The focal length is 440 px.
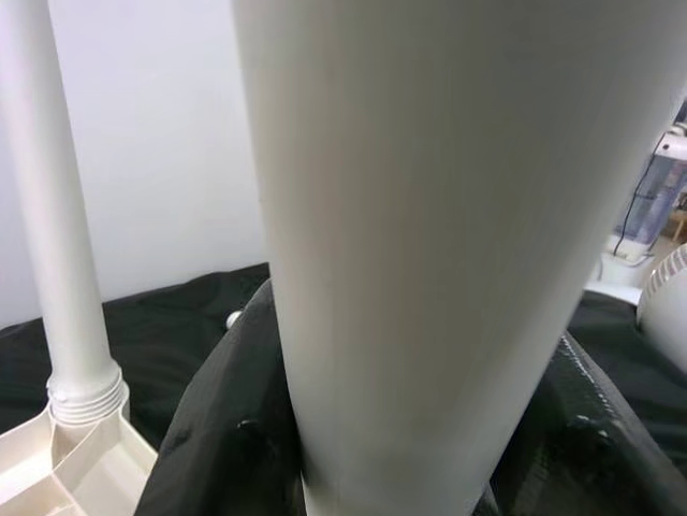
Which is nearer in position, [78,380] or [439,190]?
[439,190]

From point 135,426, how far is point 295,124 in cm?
40.2

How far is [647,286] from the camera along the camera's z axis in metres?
0.619

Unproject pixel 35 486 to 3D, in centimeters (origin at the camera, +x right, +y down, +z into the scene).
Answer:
(-22.6, 16.6, 31.3)

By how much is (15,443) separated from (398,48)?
442mm

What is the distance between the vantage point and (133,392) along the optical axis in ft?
1.331

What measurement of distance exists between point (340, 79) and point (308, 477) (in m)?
0.057

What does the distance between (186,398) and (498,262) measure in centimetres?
4.7

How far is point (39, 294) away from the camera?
34.7 centimetres

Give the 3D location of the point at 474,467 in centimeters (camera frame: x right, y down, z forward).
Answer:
(1.8, 3.0, 6.1)

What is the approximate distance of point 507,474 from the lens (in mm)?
63

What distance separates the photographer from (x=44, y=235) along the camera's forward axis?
34.3cm

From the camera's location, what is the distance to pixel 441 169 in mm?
48

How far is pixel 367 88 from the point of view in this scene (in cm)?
4.6

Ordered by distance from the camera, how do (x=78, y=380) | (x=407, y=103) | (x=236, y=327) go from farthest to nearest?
(x=78, y=380) → (x=236, y=327) → (x=407, y=103)

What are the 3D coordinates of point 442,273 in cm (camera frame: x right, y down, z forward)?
(1.2, 0.2, 5.5)

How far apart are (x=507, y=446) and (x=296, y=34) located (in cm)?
6.1

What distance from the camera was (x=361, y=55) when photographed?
0.146 feet

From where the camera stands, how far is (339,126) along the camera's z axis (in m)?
0.049

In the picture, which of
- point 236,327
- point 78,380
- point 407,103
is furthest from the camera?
point 78,380

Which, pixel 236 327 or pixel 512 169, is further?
pixel 236 327

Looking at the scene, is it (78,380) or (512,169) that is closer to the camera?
(512,169)
